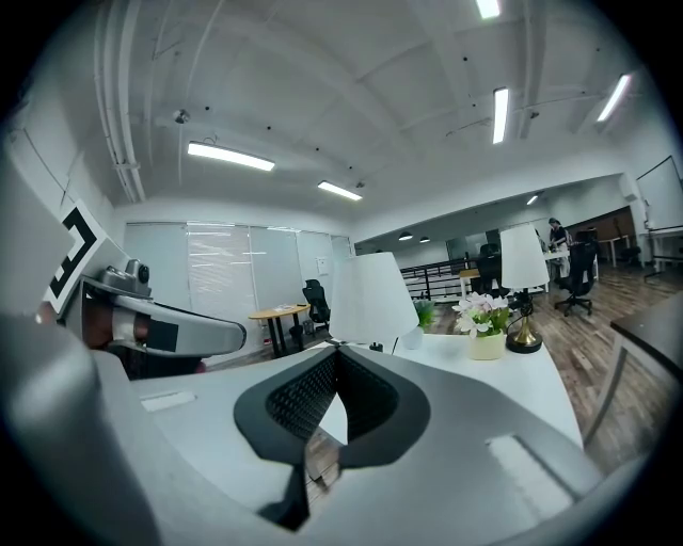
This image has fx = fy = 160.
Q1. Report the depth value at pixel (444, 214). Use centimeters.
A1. 323.4 centimeters.

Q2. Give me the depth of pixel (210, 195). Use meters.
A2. 2.366 meters.

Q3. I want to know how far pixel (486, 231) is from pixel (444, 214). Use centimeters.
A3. 138.7 centimeters.

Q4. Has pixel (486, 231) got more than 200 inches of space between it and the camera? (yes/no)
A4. No.

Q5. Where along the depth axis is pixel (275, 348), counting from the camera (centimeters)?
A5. 219.0 centimeters.

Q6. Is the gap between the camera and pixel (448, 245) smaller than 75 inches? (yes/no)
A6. No.

